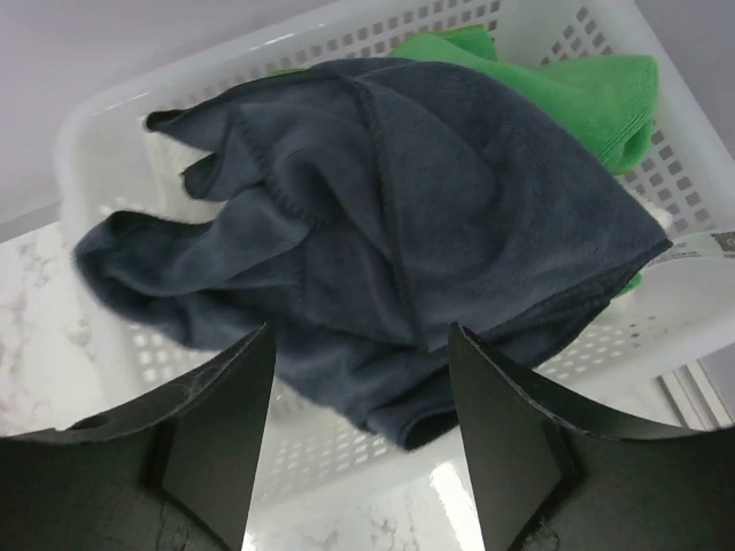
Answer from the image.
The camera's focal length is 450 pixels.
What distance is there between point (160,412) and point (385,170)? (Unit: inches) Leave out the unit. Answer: 5.9
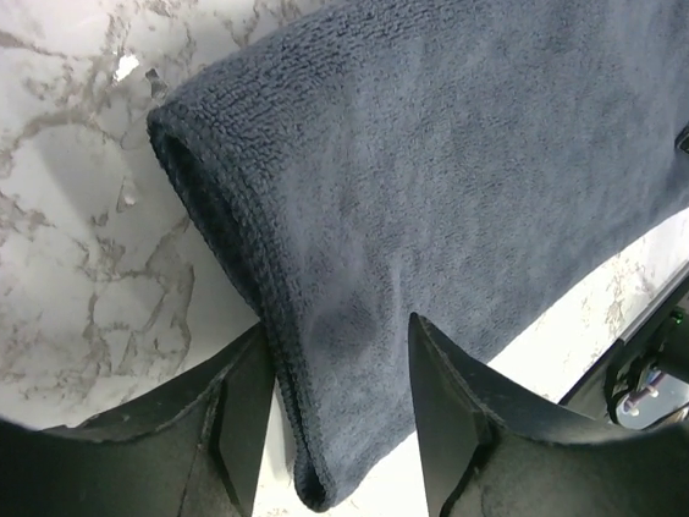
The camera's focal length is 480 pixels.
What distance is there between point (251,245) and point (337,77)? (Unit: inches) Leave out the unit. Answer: 1.7
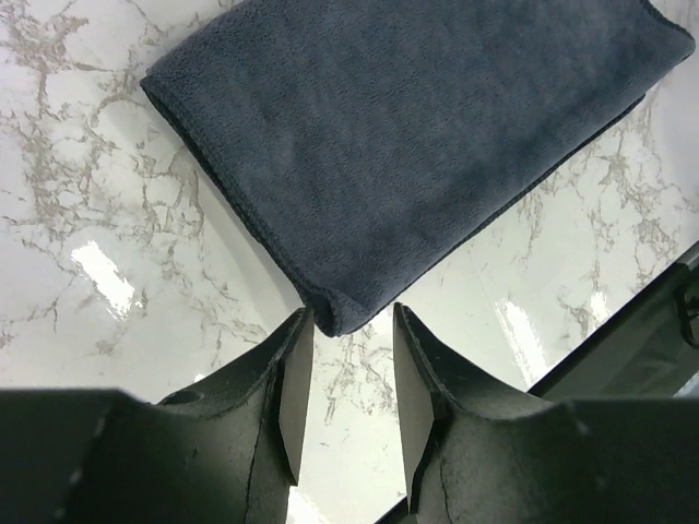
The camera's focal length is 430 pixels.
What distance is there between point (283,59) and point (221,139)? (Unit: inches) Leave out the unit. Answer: 2.1
